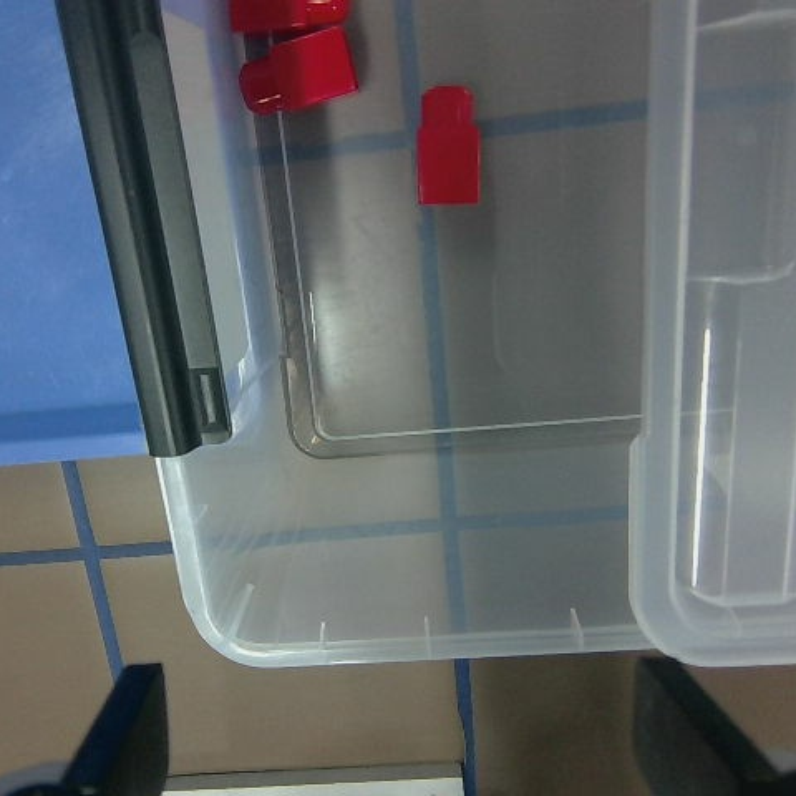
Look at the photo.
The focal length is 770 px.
Query: With depth held fixed, what translation aligns the gripper with the red block at column 448, row 140?
Result: Correction is 41mm right and 160mm up.
Query: How far in front of the end effector tip, along its axis, is the red block at column 448, row 140?
Result: Roughly 237mm ahead of the tips.
